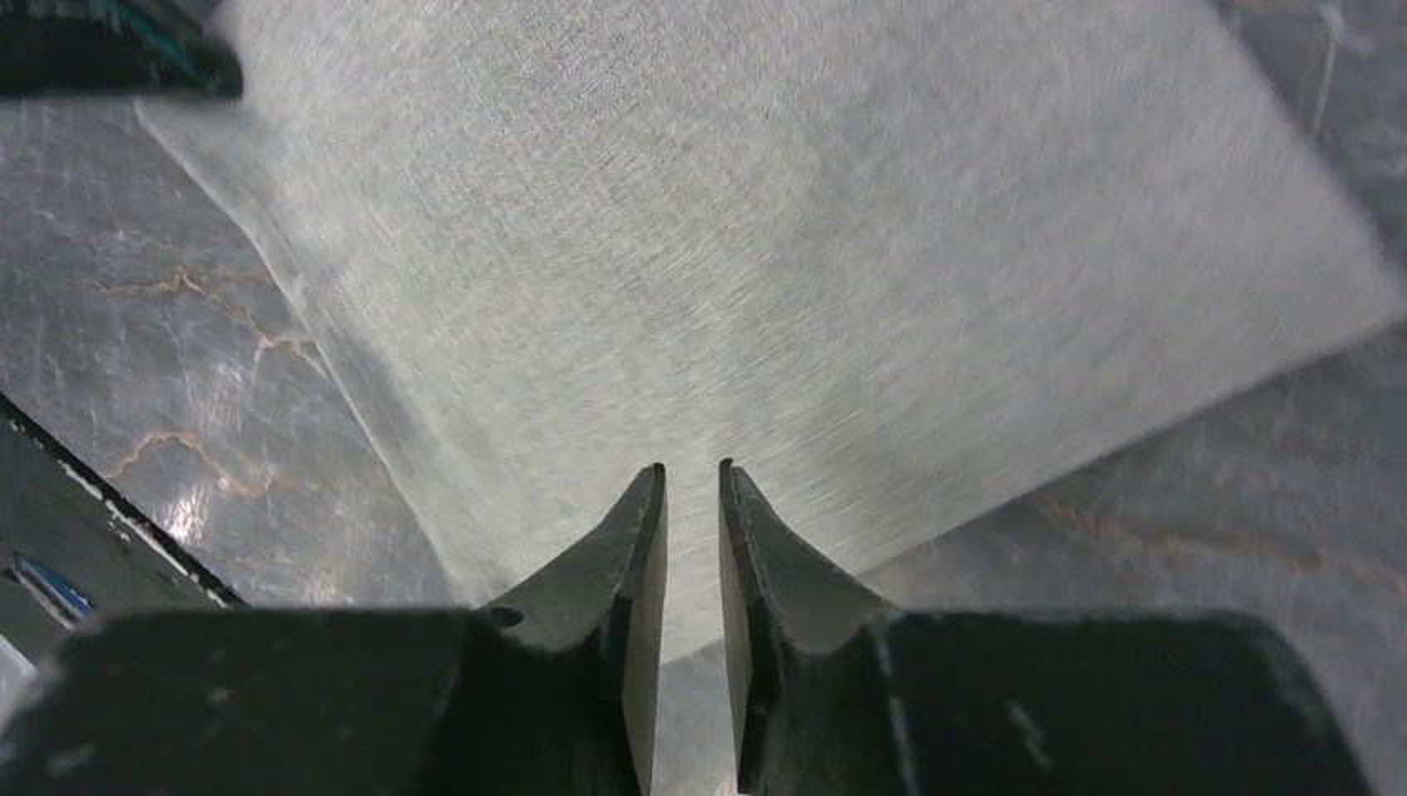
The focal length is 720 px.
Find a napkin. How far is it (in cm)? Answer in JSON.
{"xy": [749, 218], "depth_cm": 19.0}
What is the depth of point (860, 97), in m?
0.17
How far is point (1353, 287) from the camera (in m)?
0.15
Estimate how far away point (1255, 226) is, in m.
0.15
